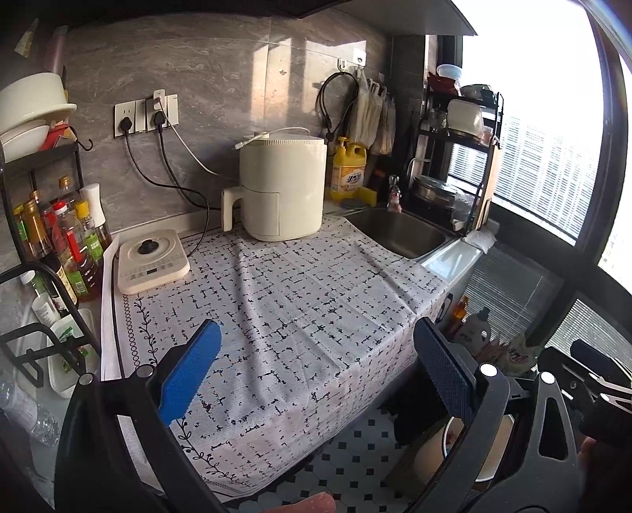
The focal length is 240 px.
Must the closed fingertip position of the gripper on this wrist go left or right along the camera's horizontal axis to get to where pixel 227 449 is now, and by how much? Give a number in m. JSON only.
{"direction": "left", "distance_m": 0.107}

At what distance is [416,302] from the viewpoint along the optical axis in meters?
0.446

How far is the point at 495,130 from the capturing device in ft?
1.929

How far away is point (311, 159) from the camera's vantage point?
21.19 inches

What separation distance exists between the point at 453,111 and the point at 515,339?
3.213 ft

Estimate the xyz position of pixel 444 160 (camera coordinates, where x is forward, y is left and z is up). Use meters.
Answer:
(0.942, -0.589, 0.423)

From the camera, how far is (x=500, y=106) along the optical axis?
1.921ft

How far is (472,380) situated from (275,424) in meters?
0.281

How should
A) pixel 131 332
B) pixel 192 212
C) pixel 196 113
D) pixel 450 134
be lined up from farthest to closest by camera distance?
pixel 450 134 → pixel 192 212 → pixel 196 113 → pixel 131 332

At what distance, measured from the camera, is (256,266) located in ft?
1.713

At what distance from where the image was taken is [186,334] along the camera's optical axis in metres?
0.342

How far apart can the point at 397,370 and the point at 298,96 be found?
2.835 feet

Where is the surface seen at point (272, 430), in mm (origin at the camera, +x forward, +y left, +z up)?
(251, 56, -232)

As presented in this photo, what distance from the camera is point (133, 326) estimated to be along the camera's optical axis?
327 mm

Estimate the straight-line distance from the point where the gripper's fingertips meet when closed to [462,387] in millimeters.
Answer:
85

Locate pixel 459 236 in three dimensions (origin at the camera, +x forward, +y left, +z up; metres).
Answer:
(0.734, -0.495, 0.055)

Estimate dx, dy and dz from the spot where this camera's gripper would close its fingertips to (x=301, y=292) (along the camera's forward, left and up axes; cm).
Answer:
(33.1, 2.7, -4.2)

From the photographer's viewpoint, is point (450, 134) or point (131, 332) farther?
point (450, 134)

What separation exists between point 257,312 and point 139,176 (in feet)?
1.594

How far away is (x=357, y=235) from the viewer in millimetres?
664

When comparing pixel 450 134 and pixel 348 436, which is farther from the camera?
pixel 348 436

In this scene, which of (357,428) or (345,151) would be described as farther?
(357,428)

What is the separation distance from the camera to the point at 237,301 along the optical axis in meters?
0.423

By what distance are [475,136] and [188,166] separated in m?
0.932

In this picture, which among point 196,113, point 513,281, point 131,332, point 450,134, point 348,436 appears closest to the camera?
point 131,332

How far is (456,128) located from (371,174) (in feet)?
1.376

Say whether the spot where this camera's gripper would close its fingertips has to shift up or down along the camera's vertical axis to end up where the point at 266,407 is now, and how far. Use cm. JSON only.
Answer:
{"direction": "down", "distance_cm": 16.1}
